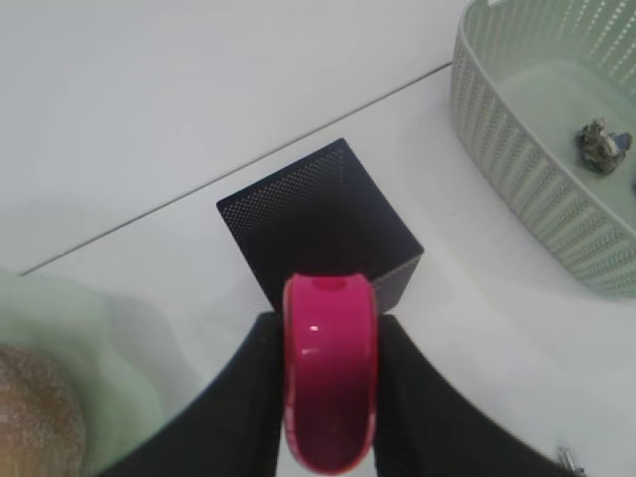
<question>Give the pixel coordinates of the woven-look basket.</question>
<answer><517, 149></answer>
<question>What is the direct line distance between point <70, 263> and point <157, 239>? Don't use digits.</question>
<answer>Six centimetres.</answer>
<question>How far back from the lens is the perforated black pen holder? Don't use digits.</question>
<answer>Twenty-three centimetres.</answer>
